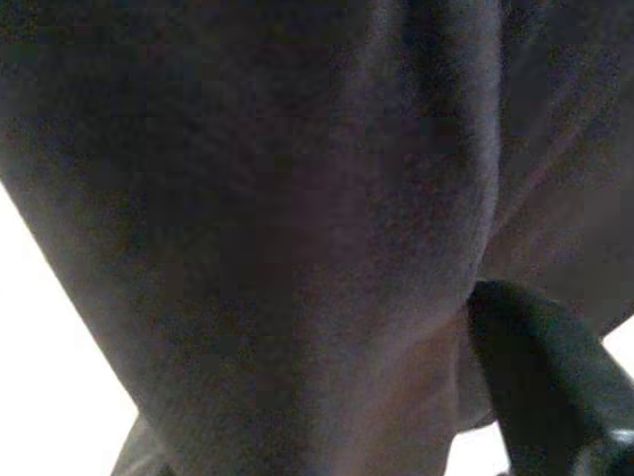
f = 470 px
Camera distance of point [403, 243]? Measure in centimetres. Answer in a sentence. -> Point [403, 243] appears at a camera distance of 6.3cm.
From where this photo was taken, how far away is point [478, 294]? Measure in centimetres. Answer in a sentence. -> The camera sees point [478, 294] at a depth of 8.2cm.
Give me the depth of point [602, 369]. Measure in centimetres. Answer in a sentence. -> From the viewpoint of this photo, point [602, 369] is 6.0cm away.
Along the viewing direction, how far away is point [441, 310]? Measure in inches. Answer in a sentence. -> The distance from the camera to point [441, 310] is 3.1in.
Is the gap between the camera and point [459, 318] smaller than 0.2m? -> Yes.
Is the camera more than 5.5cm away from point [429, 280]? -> Yes.
